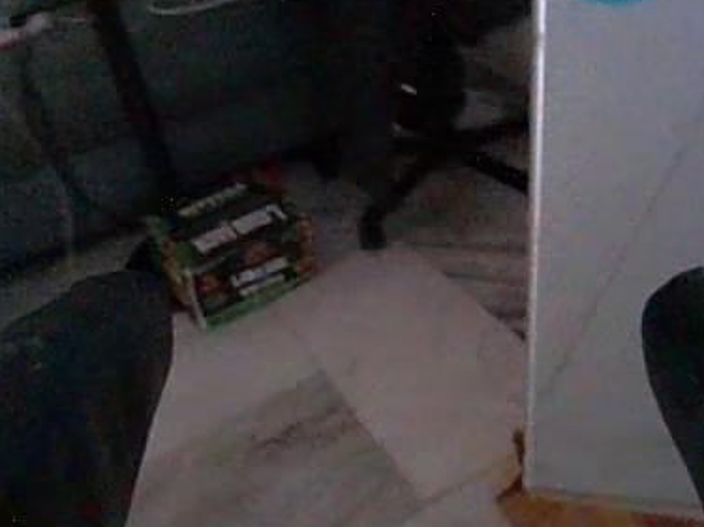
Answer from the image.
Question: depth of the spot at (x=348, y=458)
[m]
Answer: 1.050 meters

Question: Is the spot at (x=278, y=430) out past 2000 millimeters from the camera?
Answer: no

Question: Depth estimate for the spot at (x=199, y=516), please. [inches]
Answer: 39.8 inches

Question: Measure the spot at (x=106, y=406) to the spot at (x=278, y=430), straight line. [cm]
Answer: 106.0 centimeters

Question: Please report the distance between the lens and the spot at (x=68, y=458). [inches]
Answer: 2.7 inches

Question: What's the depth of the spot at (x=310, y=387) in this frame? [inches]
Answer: 46.0 inches

